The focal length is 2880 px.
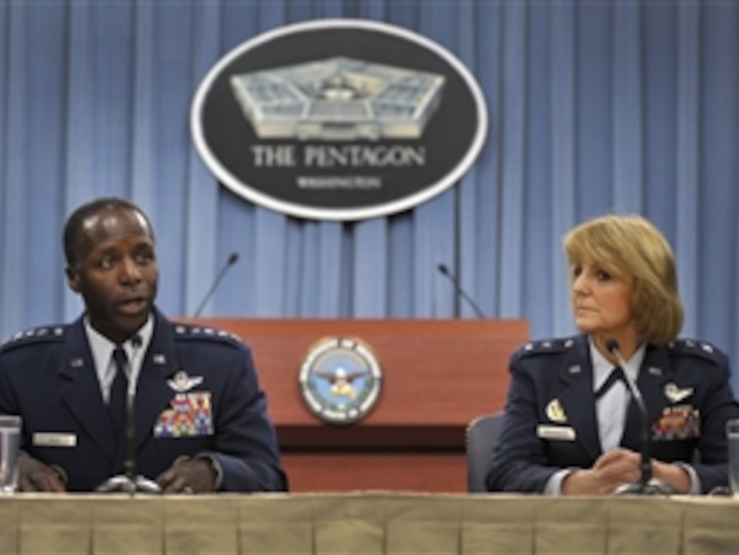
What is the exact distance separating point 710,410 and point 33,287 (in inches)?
200

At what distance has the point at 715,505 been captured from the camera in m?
3.97

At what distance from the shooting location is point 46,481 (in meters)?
5.20

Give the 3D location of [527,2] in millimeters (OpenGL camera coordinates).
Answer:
(583, 1017, -10663)

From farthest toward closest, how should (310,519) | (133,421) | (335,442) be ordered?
(335,442) > (133,421) > (310,519)

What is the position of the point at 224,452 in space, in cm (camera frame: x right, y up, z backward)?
(-29, -35, -575)

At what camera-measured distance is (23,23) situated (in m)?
10.7

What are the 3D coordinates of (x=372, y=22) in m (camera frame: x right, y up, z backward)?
(0.01, 0.95, -10.72)

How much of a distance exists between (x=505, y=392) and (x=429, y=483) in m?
0.37

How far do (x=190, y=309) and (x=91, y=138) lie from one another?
751 mm

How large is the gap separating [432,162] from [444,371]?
5.71 ft

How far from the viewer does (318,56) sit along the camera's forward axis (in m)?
10.7

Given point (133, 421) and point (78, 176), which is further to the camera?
point (78, 176)

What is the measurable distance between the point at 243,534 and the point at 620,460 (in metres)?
1.47

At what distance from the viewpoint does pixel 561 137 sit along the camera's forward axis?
414 inches

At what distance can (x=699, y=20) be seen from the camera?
34.9ft

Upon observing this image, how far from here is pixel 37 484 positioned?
518 centimetres

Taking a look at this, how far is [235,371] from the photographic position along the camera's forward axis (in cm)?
592

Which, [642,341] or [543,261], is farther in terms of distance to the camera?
[543,261]

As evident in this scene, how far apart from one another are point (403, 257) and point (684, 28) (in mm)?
1331

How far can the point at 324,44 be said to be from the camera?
1072cm

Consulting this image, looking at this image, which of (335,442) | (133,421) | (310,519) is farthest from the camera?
(335,442)
